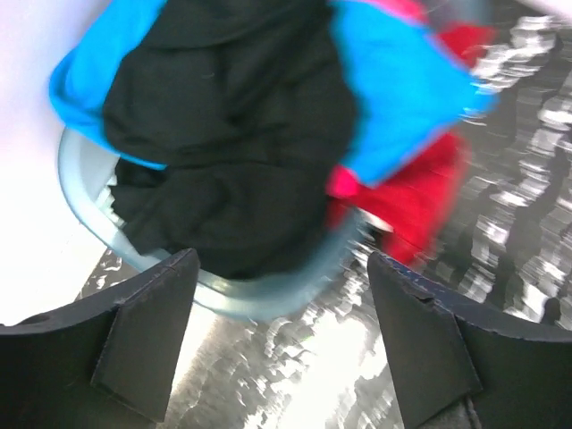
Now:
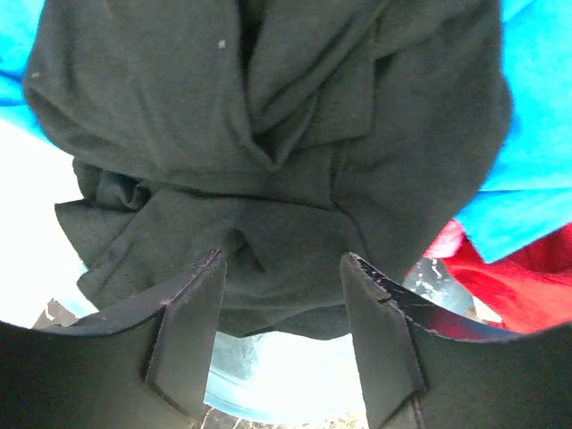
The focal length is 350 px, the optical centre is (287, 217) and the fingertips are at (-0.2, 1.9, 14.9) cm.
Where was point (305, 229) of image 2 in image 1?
[261, 180]
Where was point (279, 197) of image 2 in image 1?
[244, 159]
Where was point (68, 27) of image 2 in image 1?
[130, 79]
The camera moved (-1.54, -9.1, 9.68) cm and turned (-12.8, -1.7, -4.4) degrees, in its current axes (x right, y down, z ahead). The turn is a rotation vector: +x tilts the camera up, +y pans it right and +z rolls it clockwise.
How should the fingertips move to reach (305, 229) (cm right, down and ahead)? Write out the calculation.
In image 1: (261, 180)
Lens distortion: small
Corrected for the turn = (261, 180) rotated by (12.8, 1.7, 4.4) degrees = (277, 96)
Shift in y = 96 - 229 = -133 px
Pixels from centre = 96 - 217 = -121 px
Depth = (focal length * move down - pixels from centre * move ahead) / shift = (350 * (-9.1) - (-121) * 9.68) / (-133) = (-3185 - (-1171.28)) / (-133) = -2013.72 / (-133) = 15.1 cm
Right of the camera = (x - centre x) * depth / focal length = (305 - 287) * 15.1 / 350 = 0.8 cm
Down from the camera = (y - centre y) * depth / focal length = (229 - 217) * 15.1 / 350 = 0.5 cm
Offset = (right, down, depth) - fingertips = (0.8, 0.5, 15.1) - (-0.2, 1.9, 14.9) = (1.0, -1.4, 0.2) cm
Between the fingers? maybe
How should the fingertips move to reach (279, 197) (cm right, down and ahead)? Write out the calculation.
In image 1: (244, 159)
Lens distortion: small
Corrected for the turn = (244, 159) rotated by (12.8, 1.7, 4.4) degrees = (260, 71)
Shift in y = 71 - 197 = -126 px
Pixels from centre = 71 - 217 = -146 px
Depth = (focal length * move down - pixels from centre * move ahead) / shift = (350 * (-9.1) - (-146) * 9.68) / (-126) = (-3185 - (-1413.28)) / (-126) = -1771.72 / (-126) = 14.1 cm
Right of the camera = (x - centre x) * depth / focal length = (279 - 287) * 14.1 / 350 = -0.3 cm
Down from the camera = (y - centre y) * depth / focal length = (197 - 217) * 14.1 / 350 = -0.8 cm
Offset = (right, down, depth) - fingertips = (-0.3, -0.8, 14.1) - (-0.2, 1.9, 14.9) = (-0.1, -2.7, -0.8) cm
Between the fingers? no
